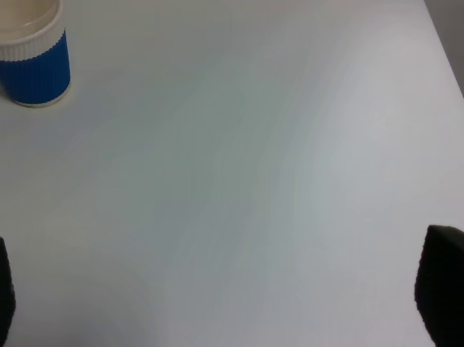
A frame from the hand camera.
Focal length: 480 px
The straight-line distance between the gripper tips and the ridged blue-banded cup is 34.0 centimetres.
